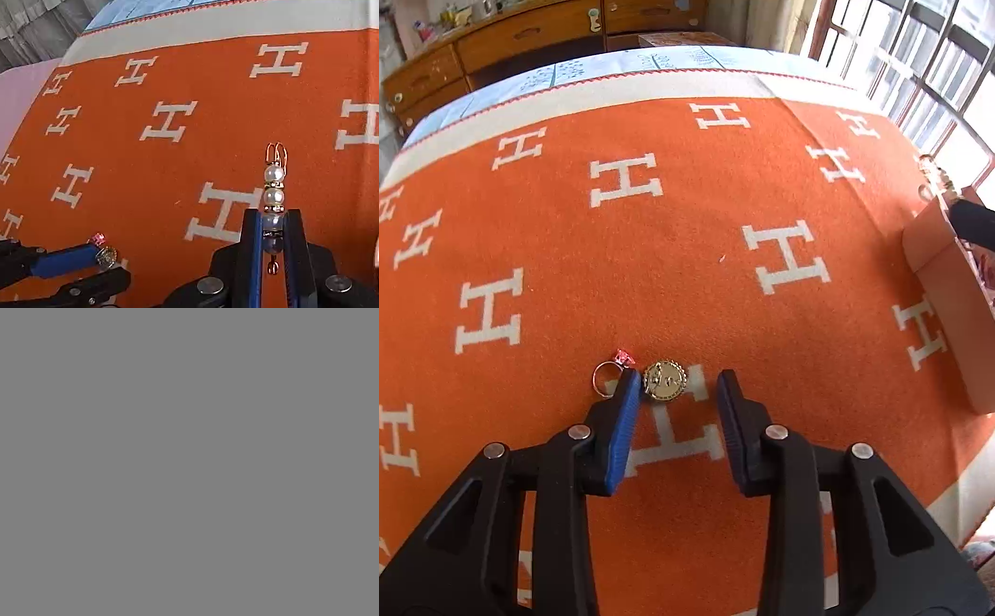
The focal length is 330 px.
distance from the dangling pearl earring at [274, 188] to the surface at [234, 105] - 6 inches
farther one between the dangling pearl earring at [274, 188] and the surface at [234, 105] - the surface at [234, 105]
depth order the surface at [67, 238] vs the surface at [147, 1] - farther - the surface at [147, 1]
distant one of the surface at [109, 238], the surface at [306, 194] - the surface at [109, 238]
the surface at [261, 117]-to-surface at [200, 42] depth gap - 4 inches
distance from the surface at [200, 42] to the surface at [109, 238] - 9 inches
